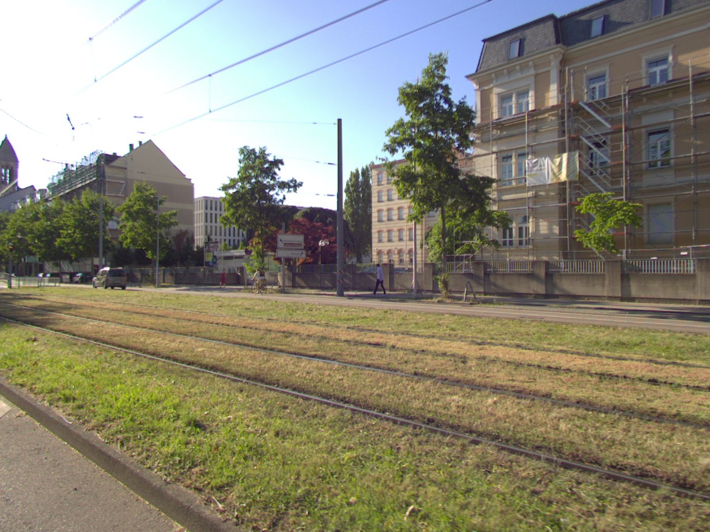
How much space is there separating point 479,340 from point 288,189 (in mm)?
27850

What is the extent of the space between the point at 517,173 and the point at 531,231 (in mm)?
5746

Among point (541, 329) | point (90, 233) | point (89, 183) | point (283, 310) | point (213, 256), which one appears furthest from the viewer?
point (89, 183)

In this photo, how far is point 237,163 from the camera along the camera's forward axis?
36.2 m

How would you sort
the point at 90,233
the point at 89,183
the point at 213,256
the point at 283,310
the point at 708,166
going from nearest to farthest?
1. the point at 283,310
2. the point at 708,166
3. the point at 213,256
4. the point at 90,233
5. the point at 89,183

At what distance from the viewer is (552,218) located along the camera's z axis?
33.0m

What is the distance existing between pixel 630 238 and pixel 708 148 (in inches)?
238

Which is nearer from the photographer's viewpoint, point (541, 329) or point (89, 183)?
point (541, 329)

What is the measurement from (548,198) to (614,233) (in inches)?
196

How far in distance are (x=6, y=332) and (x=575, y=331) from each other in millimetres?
12012

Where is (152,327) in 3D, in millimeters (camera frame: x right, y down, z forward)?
(-4627, 1360, 11233)

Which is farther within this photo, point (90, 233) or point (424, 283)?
point (90, 233)

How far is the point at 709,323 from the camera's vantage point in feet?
50.0

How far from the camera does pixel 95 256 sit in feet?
213

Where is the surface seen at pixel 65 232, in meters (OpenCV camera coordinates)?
(-42.80, -4.89, 72.31)

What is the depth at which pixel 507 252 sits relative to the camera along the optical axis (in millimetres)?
35201

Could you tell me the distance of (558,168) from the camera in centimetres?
3159

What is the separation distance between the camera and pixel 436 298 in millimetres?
25158

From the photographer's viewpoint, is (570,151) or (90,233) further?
(90,233)

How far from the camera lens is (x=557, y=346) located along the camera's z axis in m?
8.54

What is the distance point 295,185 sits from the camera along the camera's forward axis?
35648 millimetres

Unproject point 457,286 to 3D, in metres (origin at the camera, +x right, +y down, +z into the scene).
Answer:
(5.79, 1.14, 28.64)

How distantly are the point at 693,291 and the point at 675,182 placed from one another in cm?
1007
